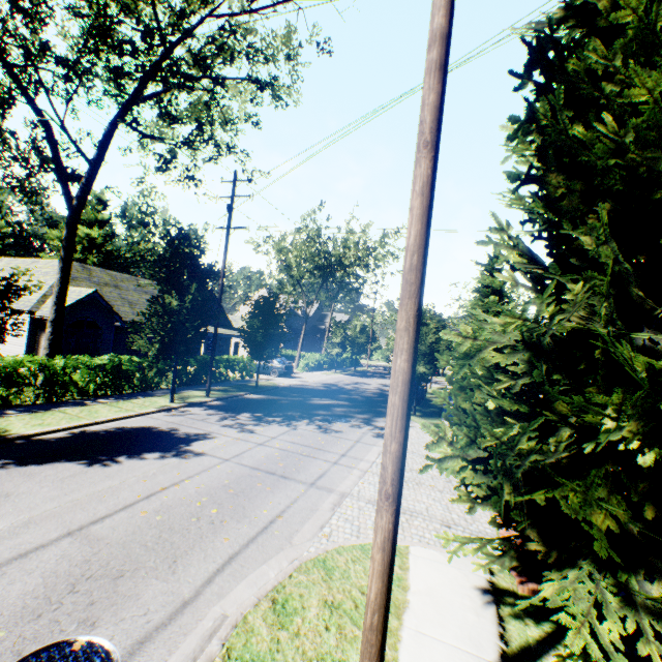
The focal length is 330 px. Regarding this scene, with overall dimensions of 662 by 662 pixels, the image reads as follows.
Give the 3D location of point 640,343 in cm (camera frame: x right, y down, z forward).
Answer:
(341, 14, 364)

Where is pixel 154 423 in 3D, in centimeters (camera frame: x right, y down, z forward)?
(-647, 340, 1215)

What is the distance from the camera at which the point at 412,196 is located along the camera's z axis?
302cm

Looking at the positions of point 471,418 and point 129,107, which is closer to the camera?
point 471,418

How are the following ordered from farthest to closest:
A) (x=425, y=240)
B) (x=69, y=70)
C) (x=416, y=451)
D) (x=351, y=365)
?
(x=351, y=365), (x=69, y=70), (x=416, y=451), (x=425, y=240)

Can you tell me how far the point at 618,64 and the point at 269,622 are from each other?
7.61 metres

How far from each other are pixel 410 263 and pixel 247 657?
466cm

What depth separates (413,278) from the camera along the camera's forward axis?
2932 millimetres

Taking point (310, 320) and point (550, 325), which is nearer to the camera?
point (550, 325)

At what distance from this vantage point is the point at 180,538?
580 cm

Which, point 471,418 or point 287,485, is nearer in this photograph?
point 471,418

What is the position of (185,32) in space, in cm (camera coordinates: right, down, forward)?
(-583, -1198, 1329)

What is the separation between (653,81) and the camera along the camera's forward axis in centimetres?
284

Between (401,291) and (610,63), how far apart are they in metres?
3.06

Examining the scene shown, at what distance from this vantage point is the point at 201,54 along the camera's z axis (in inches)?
598

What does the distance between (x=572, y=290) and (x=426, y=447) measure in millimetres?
2426

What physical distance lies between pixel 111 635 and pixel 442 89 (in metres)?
6.87

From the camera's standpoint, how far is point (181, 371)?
1908 centimetres

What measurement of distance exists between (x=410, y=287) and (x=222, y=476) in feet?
25.1

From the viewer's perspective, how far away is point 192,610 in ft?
14.4

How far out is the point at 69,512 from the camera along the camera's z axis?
618 centimetres

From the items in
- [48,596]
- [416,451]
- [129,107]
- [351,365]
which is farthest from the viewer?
[351,365]

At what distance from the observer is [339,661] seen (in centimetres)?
381
